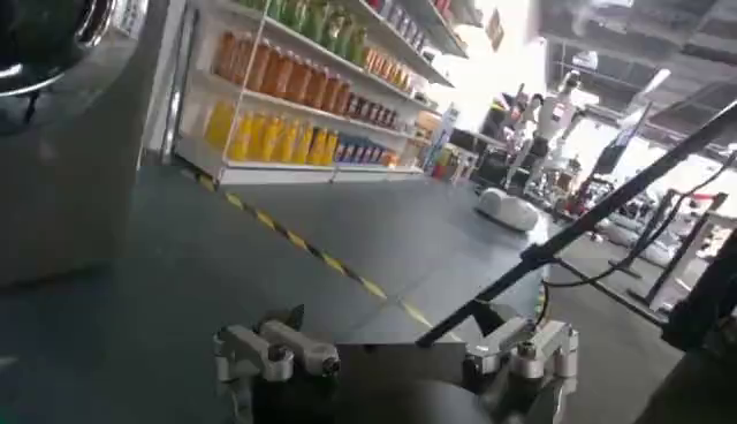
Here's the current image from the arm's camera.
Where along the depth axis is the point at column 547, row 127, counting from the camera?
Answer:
About 349.1 centimeters.
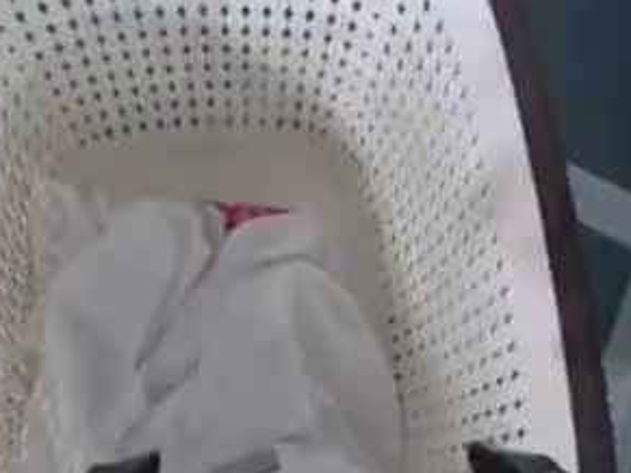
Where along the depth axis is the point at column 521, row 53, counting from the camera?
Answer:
About 33.1 centimeters.
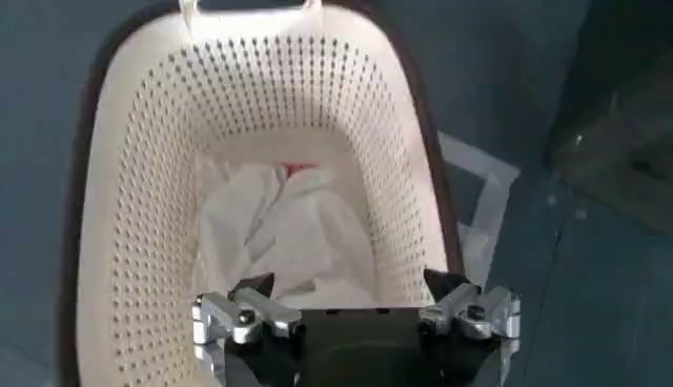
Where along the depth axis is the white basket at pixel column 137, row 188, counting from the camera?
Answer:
About 38.0 centimeters.
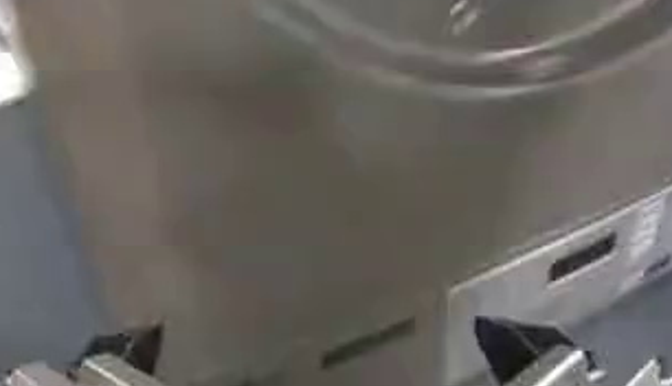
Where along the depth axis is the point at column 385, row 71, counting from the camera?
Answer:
About 44.2 centimeters.
